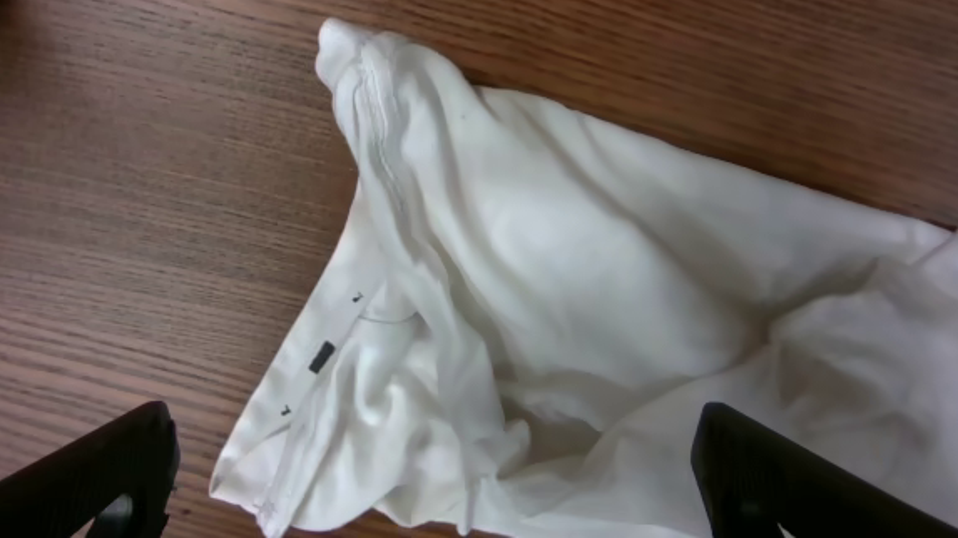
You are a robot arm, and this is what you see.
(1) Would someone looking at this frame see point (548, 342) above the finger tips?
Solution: yes
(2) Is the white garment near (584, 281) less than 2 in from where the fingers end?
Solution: no
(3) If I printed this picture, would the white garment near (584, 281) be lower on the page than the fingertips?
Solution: no
